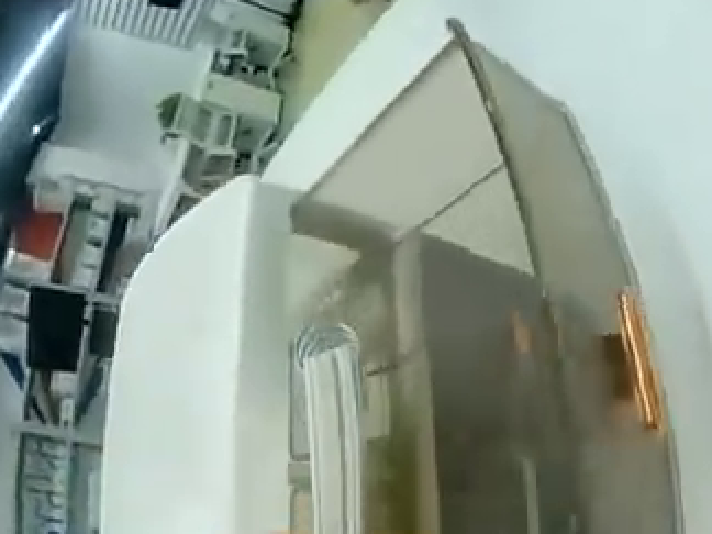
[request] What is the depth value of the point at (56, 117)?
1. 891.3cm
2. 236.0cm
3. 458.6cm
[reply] 3.
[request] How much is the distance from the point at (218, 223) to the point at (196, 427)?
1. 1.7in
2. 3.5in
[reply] 2.
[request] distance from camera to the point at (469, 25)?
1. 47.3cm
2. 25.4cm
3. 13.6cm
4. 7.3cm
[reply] 1.
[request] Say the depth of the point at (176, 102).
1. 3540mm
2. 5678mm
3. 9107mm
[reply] 1.
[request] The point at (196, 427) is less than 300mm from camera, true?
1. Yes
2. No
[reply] 1.
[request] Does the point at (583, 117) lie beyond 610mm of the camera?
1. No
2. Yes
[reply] 1.
